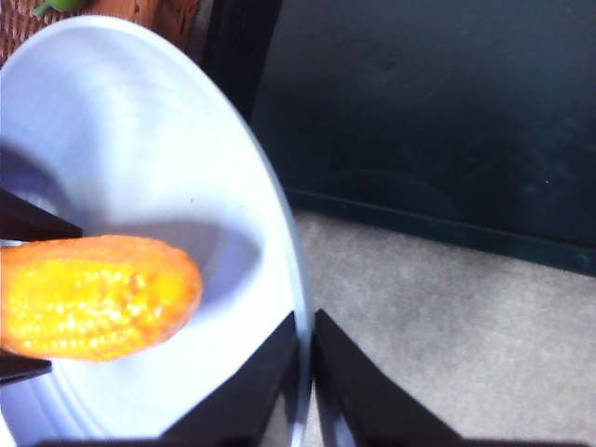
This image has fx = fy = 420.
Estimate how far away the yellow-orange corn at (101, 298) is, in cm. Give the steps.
True size ~ 4.4 cm
Edges: (101, 237), (101, 359)
Size in pixels = 359 - 237 = 122 px
Depth = focal length * true size / size in pixels = 420 * 4.4 / 122 = 15.1 cm
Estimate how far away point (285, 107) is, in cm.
25.2
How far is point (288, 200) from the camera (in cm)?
24.5
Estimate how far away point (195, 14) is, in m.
0.30
